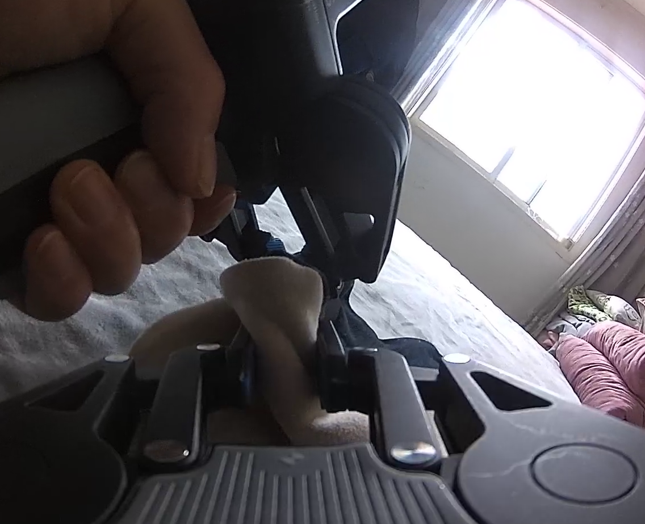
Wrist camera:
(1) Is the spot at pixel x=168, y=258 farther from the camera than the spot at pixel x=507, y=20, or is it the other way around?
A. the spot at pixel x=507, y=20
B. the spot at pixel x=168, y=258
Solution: A
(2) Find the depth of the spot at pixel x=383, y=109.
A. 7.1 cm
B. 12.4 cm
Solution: B
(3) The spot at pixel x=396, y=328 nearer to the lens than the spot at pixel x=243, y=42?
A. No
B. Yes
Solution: A
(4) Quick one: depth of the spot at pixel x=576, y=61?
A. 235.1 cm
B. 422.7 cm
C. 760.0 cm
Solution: A
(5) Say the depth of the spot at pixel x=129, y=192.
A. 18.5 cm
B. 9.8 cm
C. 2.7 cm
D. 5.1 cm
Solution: B
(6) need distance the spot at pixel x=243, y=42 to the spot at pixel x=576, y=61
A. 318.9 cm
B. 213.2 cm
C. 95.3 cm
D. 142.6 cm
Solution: A
